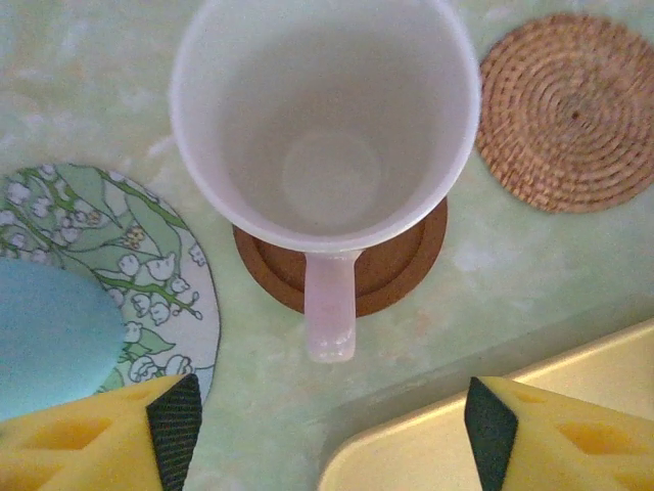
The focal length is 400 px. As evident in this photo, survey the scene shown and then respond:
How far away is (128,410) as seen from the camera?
0.072m

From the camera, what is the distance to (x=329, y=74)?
0.466 feet

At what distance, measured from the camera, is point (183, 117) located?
0.347 feet

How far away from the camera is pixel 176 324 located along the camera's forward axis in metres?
0.210

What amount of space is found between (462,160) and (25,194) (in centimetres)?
23.0

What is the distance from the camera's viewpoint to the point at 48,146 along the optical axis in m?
0.221

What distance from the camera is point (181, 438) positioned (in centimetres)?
8.5

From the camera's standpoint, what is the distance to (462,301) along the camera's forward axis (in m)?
0.209

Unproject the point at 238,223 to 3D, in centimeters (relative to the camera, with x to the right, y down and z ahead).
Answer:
(-2.3, -0.6, 10.3)

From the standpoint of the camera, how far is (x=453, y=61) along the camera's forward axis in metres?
0.107

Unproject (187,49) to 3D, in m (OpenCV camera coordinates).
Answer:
(-0.037, -0.052, 0.105)

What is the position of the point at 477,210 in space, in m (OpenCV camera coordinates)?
(0.079, -0.018, 0.211)

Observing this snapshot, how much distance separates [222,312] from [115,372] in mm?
64

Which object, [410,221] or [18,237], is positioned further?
[18,237]

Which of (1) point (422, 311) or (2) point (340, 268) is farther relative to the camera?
(1) point (422, 311)

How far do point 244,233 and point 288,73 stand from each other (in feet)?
0.292

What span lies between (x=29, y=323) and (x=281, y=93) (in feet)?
0.392

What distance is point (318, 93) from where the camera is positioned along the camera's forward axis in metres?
0.156

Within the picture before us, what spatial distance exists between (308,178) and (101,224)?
0.372 feet

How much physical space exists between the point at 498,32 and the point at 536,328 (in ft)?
0.527

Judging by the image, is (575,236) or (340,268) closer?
(340,268)
